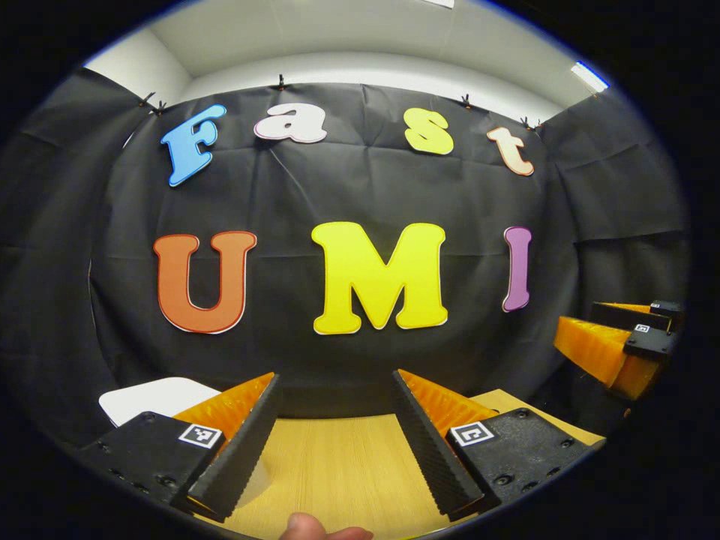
How far does the spot at 333,211 lie from the point of view of this shot?
[A] 131 cm
[B] 60 cm
B
If you measured from the camera, would the spot at 214,308 or the spot at 356,172 be closer?
[A] the spot at 356,172
[B] the spot at 214,308
B
i need the depth for the spot at 458,196
[A] 65 cm
[B] 474 cm
[C] 244 cm
[D] 125 cm
A
Camera-to-spot at 203,179 range?
[A] 32 cm
[B] 57 cm
B
Check: the spot at 282,448 nearer than 20 cm to camera?
[A] No
[B] Yes
A
